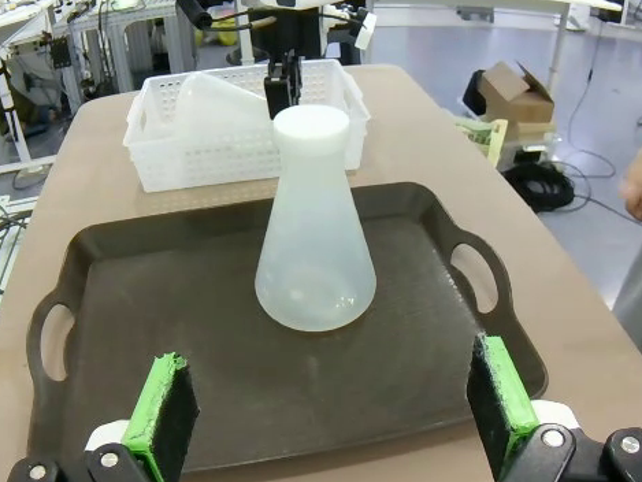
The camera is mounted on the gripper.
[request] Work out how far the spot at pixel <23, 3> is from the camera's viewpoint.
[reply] 6.5 ft
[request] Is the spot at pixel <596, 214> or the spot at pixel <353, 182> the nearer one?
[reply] the spot at pixel <353, 182>
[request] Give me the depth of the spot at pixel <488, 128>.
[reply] 6.4 ft
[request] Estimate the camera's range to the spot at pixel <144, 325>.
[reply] 1.4 ft
